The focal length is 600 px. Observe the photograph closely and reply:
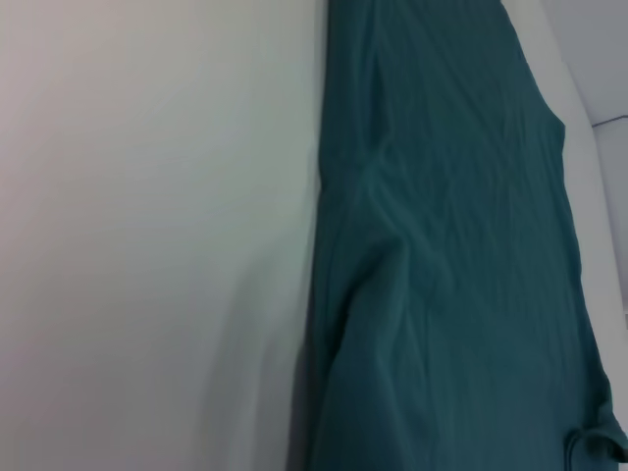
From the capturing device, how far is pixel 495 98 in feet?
1.835

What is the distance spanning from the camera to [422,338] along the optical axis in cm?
29.8

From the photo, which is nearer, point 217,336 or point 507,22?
point 217,336

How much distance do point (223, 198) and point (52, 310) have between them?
0.245 feet

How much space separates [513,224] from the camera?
50.9cm

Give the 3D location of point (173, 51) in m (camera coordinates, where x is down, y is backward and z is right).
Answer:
(-0.062, -0.199, -0.044)

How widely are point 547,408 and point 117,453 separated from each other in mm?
391

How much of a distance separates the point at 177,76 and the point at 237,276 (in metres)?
0.069

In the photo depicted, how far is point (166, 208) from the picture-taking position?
179 millimetres

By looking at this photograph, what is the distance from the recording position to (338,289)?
0.243 metres

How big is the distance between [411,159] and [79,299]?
0.779 feet

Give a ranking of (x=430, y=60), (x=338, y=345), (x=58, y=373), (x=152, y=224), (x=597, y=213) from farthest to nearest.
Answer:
(x=597, y=213)
(x=430, y=60)
(x=338, y=345)
(x=152, y=224)
(x=58, y=373)

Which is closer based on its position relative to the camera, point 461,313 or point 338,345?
point 338,345

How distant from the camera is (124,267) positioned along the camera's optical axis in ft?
0.529

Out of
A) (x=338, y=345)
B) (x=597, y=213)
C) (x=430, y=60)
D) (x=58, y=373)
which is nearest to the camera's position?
(x=58, y=373)

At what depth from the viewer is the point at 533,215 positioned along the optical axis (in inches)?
22.85

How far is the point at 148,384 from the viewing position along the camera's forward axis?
159 millimetres

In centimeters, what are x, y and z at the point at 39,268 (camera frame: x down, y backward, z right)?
(0.7, -14.1, -6.3)

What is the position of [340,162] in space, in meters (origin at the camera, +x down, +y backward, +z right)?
(-0.035, -0.266, 0.015)

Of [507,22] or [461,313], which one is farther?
[507,22]

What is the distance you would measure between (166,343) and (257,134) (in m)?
0.094

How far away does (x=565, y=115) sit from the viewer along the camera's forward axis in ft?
3.069

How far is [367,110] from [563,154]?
24.55 inches
